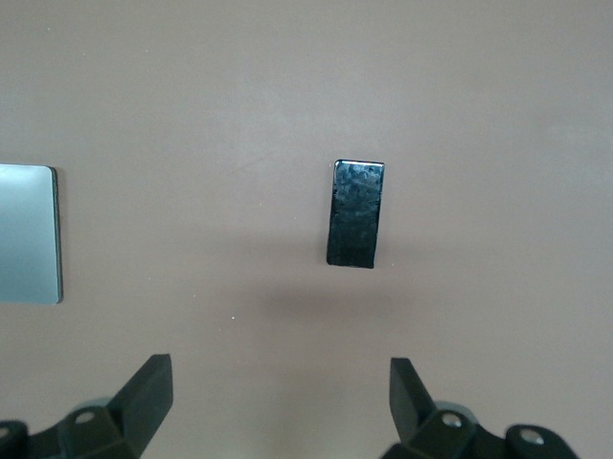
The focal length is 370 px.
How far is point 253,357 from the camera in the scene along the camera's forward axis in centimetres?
58.4

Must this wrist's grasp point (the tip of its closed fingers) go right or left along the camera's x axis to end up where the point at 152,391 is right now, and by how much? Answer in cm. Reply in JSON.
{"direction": "left", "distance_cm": 4.5}

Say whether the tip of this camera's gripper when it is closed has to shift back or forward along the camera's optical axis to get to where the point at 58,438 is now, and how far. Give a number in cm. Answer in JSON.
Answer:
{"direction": "back", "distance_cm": 6.4}

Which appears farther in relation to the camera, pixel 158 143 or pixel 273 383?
pixel 273 383

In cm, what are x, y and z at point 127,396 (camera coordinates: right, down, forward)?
(-5.8, 5.3, 11.8)

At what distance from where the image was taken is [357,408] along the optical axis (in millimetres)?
595

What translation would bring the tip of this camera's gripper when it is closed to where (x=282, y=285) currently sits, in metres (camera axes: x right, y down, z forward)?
(-0.030, 0.024, 0.404)

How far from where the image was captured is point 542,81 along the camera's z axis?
522mm

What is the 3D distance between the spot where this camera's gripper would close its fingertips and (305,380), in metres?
0.461

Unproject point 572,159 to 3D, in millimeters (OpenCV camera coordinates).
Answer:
(385, -105, 537)

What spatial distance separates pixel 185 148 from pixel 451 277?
44.3 cm

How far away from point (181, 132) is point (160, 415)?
46.9cm

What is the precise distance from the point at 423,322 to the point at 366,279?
114mm

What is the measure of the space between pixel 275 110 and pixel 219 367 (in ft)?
1.332

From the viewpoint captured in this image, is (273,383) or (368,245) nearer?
(368,245)

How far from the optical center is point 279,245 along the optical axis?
1.835ft

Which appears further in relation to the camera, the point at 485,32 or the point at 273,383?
the point at 273,383

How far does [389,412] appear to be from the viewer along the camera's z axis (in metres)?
0.595

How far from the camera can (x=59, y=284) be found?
22.32 inches

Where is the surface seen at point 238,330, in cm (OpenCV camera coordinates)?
(-11.1, 15.5, 57.8)

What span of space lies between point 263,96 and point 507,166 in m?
0.369

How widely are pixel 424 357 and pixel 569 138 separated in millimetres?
390

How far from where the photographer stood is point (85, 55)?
523 millimetres

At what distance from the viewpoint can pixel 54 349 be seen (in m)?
0.586

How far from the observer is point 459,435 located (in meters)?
0.098
